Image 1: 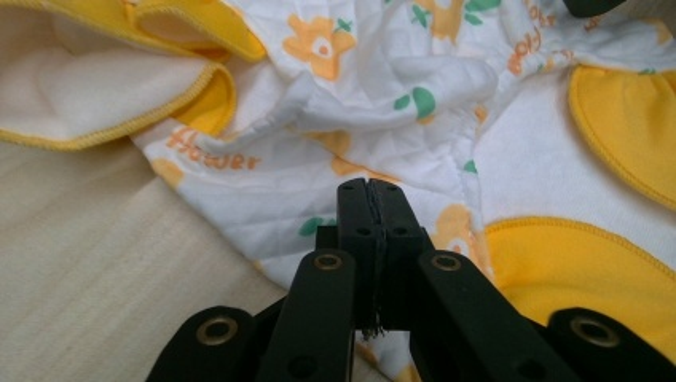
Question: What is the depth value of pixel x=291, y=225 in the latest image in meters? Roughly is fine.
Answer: Maybe 0.09 meters.

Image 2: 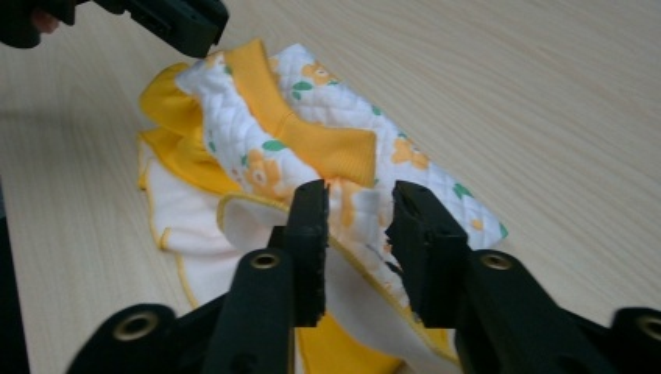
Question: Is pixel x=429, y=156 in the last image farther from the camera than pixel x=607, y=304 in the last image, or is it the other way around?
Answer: That would be pixel x=429, y=156 in the last image.

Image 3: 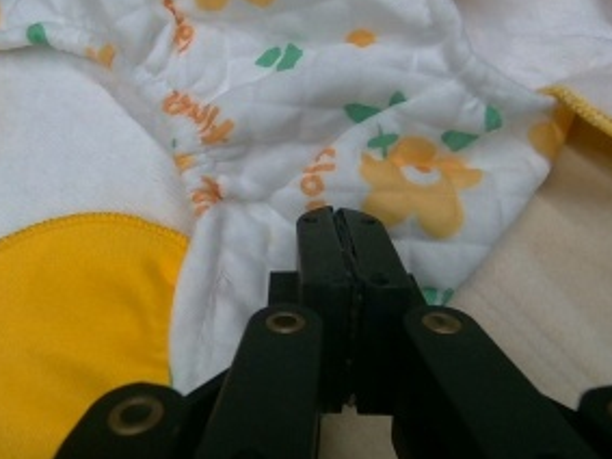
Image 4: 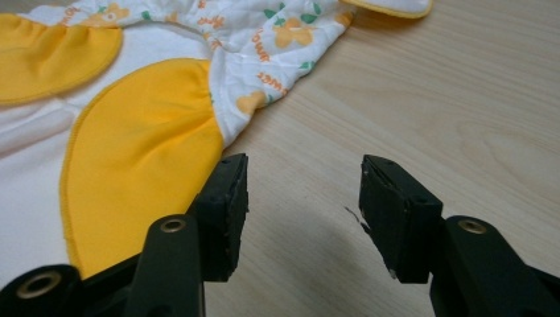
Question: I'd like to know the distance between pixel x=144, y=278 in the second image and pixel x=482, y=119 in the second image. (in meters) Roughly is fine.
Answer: It comes to 0.26 meters.

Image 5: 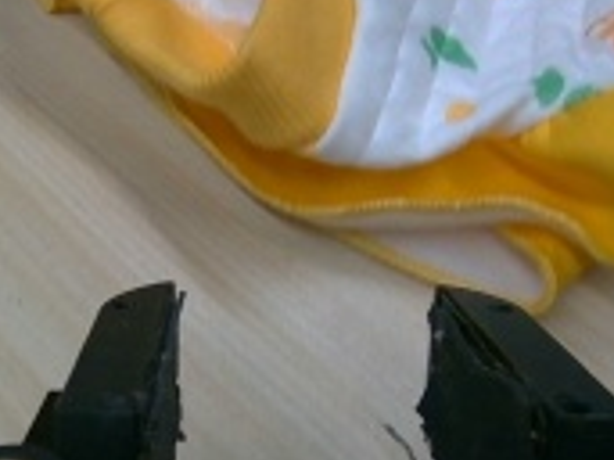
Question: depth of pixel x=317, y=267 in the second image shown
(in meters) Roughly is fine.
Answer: It's 0.07 meters away.

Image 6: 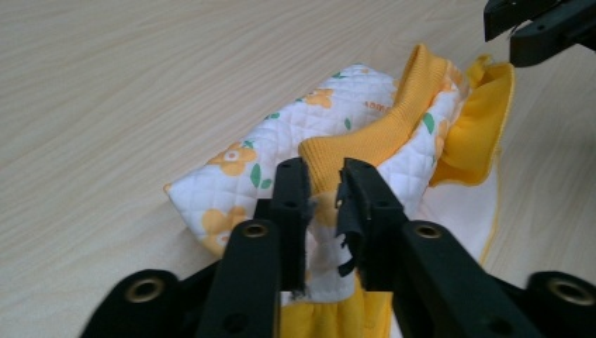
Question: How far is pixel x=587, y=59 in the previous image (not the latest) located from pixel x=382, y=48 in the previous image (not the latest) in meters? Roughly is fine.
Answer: Close to 0.04 meters.

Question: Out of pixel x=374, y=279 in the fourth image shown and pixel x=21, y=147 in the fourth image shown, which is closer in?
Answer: pixel x=374, y=279 in the fourth image shown

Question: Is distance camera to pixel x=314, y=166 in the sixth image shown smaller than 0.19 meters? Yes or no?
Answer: Yes

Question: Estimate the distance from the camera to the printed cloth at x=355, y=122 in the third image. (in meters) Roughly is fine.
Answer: I'd say 0.10 meters.

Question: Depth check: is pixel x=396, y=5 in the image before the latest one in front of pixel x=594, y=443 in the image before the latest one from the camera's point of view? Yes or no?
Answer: No

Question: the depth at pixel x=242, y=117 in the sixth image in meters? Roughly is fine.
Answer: That's 0.24 meters.

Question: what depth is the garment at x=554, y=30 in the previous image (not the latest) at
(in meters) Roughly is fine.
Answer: I'd estimate 0.18 meters.

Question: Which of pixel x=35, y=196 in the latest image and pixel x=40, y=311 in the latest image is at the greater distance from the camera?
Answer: That's pixel x=35, y=196 in the latest image.

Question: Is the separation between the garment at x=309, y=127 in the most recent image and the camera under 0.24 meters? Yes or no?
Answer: Yes

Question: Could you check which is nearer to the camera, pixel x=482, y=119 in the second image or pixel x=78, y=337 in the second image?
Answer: The closer one is pixel x=78, y=337 in the second image.

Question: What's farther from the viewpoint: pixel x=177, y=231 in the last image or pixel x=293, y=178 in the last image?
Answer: The more distant is pixel x=177, y=231 in the last image.

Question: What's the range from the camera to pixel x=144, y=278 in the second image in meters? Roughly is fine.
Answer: 0.21 meters.

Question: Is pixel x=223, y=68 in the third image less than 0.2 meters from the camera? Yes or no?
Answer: Yes

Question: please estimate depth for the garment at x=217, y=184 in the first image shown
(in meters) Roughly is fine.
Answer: 0.09 meters or so.

